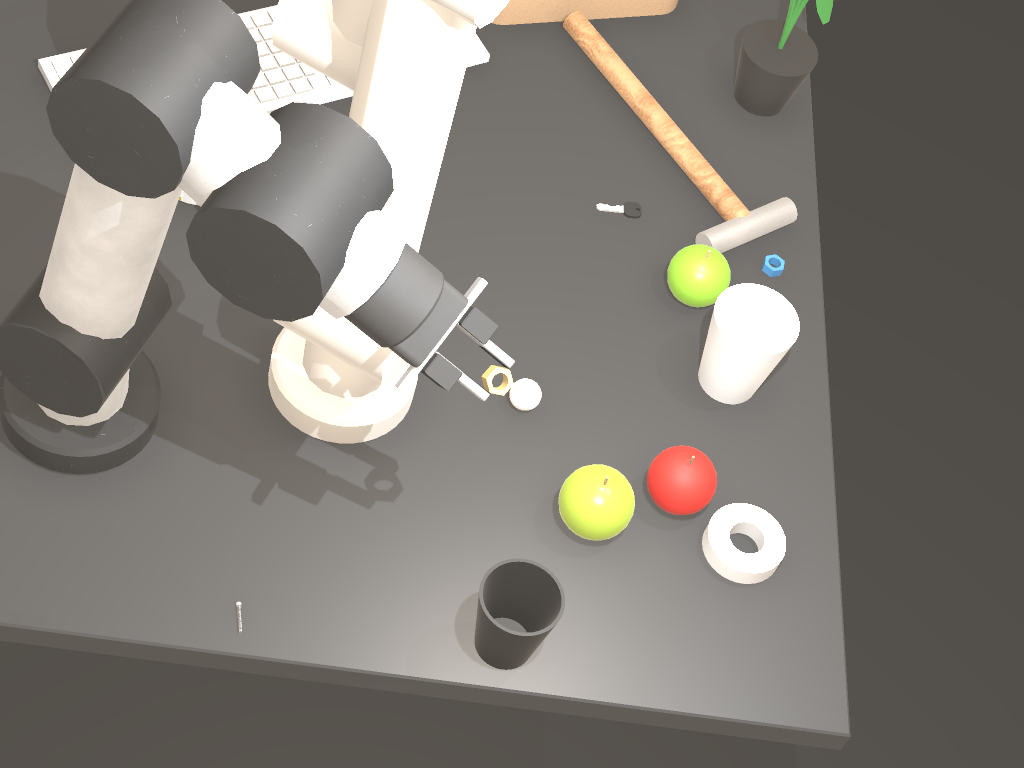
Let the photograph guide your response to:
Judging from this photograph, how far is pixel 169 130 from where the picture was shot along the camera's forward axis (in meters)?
1.27

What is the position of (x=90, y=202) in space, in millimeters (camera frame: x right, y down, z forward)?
(-300, -129, 1390)

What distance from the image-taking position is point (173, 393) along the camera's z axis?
1.71 m

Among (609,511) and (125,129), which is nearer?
(125,129)

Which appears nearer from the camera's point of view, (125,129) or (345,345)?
(125,129)

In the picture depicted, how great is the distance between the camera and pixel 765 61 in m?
1.99

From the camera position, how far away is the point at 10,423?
1.62 meters

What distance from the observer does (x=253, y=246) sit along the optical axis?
1.29 metres

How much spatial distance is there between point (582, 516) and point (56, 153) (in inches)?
24.23

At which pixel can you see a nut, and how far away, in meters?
[775, 262], 1.930 meters

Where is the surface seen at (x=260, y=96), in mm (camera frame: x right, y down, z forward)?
(-246, -281, 1907)

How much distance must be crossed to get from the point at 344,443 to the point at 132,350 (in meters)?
0.23

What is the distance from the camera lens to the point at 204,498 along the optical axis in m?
1.66

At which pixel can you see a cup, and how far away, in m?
[518,609], 1.630 m

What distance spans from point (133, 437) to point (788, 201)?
0.71 m

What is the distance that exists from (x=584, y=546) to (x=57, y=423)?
1.515 feet

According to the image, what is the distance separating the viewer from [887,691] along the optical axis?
2.79m

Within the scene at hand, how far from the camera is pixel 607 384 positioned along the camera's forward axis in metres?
1.81
